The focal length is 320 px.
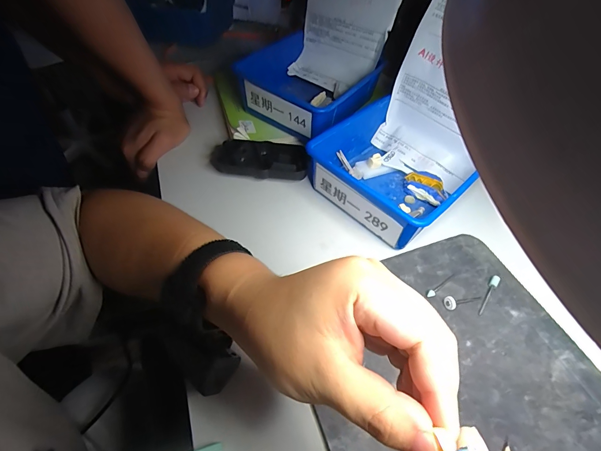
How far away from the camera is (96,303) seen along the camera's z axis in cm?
30.8

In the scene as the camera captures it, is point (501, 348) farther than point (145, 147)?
No

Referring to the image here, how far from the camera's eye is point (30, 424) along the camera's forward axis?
0.865 ft

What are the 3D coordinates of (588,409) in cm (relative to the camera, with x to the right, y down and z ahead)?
(23.3, 14.9, 26.0)

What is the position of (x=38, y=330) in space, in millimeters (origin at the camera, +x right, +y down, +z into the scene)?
(-229, 92, 280)

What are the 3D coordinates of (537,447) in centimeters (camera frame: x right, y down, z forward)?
(17.9, 16.8, 24.3)

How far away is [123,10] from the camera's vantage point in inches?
12.84

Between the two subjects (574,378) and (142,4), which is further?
(142,4)

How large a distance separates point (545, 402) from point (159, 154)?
471mm

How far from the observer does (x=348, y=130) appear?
38.5 centimetres

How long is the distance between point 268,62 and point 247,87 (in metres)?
0.087

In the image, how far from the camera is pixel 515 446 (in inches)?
9.52

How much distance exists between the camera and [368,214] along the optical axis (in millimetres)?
342

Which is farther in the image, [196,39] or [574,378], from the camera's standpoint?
[196,39]

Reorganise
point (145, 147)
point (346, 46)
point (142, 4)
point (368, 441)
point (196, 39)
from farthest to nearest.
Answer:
1. point (196, 39)
2. point (142, 4)
3. point (346, 46)
4. point (145, 147)
5. point (368, 441)

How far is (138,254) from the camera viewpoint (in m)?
0.240

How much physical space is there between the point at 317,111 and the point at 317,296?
11.28 inches

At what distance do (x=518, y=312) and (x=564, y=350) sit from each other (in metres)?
0.045

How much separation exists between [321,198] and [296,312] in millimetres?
257

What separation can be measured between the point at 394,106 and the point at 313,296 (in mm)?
357

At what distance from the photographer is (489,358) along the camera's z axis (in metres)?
0.280

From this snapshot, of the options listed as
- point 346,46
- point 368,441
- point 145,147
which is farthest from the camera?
point 346,46

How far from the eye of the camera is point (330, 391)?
0.473 feet
